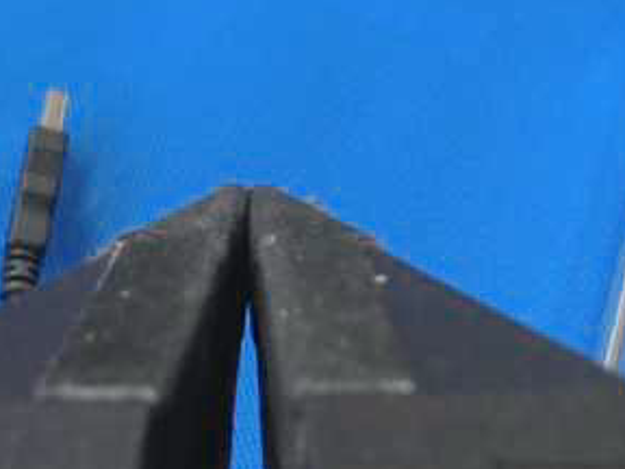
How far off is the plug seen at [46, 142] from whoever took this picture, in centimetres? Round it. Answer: That's 28 centimetres.
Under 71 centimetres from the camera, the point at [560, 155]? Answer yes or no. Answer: yes
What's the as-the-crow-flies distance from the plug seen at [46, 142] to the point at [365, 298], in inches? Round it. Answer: roughly 7 inches
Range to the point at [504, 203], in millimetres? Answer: Maybe 308 millimetres.
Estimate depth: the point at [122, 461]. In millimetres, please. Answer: Depth: 73 millimetres.
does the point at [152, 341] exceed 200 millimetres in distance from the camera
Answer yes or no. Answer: no
